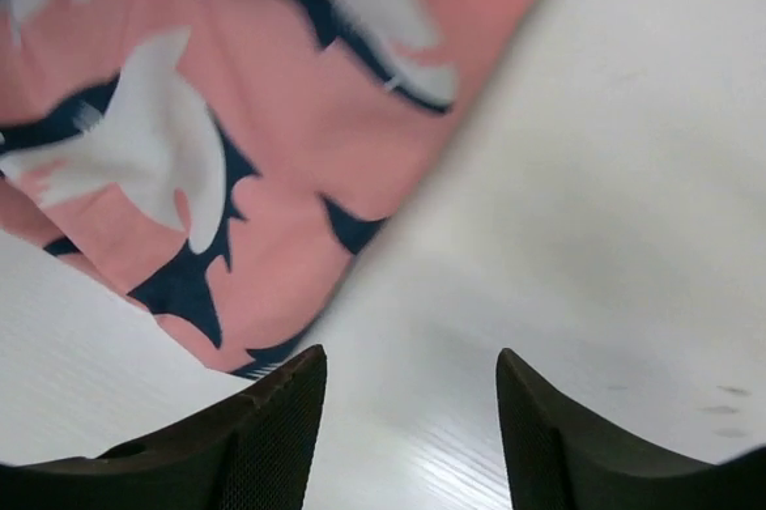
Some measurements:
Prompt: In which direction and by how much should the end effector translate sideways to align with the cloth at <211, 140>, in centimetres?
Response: Lining my fingers up with the cloth at <211, 140> takes a sideways move of 8.4 centimetres to the left.

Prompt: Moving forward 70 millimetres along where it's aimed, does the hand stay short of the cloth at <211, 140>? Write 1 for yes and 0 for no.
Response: 1

